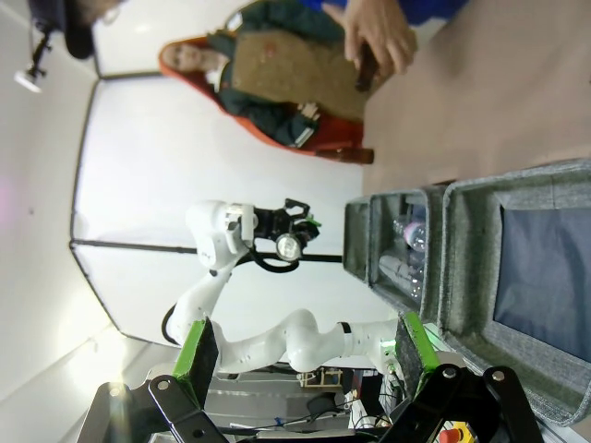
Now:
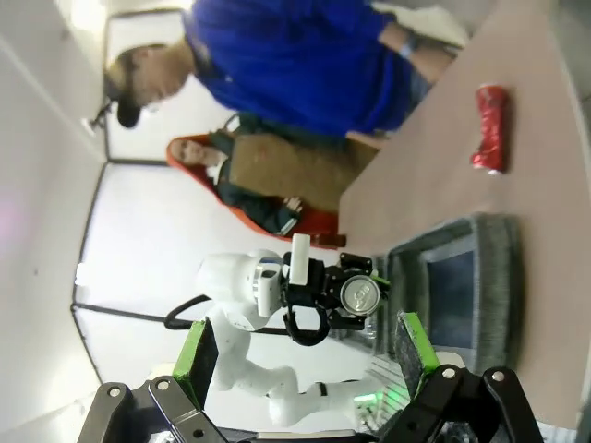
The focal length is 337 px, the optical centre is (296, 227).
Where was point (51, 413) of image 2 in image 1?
[61, 360]
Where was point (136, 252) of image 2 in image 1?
[134, 176]
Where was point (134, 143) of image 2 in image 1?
[126, 54]
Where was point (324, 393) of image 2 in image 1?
[348, 331]
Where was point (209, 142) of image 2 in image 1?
[207, 45]
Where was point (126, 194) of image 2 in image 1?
[119, 113]
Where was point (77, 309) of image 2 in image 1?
[76, 246]
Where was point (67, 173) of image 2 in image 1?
[58, 100]
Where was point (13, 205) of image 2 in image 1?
out of view
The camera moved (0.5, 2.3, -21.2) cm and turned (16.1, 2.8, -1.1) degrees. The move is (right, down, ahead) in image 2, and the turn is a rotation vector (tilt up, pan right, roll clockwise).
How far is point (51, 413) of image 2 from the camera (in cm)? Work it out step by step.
Match in image 1: (61, 360)
Lens distortion: too large to triangulate
Estimated depth ≈ 150.2 cm
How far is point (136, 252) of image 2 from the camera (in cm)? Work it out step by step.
Match in image 1: (134, 176)
Lens distortion: too large to triangulate
Estimated depth ≈ 169.4 cm
